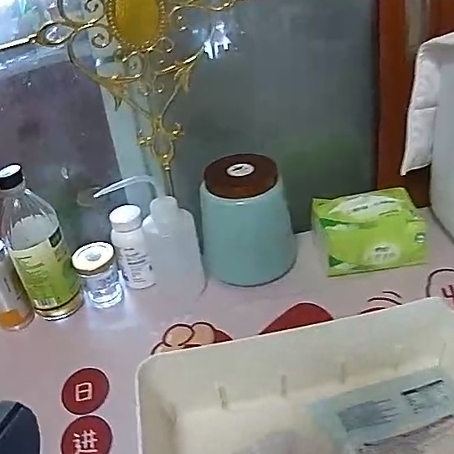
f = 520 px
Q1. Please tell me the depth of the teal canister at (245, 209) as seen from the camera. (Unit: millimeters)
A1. I'd say 560 millimeters.

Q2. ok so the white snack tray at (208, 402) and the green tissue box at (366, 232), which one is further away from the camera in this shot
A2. It's the green tissue box.

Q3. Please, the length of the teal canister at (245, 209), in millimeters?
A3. Around 155 millimeters long.

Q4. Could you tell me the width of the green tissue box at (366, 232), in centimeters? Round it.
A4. That'd be about 9 centimeters.

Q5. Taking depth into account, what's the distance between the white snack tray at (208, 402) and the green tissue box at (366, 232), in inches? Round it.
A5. ~11 inches

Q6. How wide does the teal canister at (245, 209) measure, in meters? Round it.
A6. My estimate is 0.10 meters.

